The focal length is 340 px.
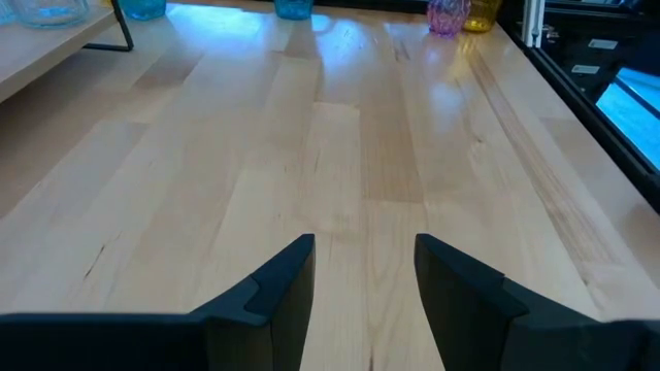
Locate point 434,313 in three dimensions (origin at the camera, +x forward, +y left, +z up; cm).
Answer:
(8.9, -2.7, -3.3)

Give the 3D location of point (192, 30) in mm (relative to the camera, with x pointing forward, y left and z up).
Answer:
(447, 190, 215)

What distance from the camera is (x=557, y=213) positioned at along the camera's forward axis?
25.1 cm

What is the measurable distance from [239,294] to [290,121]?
0.262 meters

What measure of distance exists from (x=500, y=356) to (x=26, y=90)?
0.438m

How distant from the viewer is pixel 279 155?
0.911 ft

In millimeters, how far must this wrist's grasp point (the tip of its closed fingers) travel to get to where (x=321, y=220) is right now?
124

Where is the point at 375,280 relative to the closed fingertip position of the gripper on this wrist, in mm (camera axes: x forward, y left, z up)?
(92, -16, -36)

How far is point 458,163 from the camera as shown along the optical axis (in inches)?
11.22

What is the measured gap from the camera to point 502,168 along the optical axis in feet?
0.933

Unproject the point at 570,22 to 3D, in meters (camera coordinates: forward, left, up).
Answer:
(0.550, -0.396, 0.279)

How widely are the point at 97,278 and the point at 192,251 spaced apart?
0.052 m

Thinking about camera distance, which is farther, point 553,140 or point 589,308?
point 553,140

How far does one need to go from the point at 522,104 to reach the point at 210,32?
401mm

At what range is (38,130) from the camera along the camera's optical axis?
280mm

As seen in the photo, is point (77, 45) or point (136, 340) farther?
point (77, 45)

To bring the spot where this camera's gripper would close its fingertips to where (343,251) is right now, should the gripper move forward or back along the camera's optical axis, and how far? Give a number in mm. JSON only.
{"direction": "forward", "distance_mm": 105}

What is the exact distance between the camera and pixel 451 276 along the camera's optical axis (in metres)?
0.079

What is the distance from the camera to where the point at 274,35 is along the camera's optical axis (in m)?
0.454

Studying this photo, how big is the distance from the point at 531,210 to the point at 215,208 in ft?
0.767

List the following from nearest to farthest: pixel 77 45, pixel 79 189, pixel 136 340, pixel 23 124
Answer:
pixel 136 340 → pixel 79 189 → pixel 23 124 → pixel 77 45

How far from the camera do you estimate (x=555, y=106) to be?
14.36 inches

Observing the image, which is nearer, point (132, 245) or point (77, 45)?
point (132, 245)

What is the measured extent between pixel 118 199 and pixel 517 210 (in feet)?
0.955

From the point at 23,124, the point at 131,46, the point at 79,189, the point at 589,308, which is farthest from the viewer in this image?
the point at 131,46

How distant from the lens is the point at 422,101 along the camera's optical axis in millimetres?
354

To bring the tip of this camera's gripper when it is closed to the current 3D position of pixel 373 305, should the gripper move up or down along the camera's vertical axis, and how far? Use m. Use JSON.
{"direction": "down", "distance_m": 0.047}
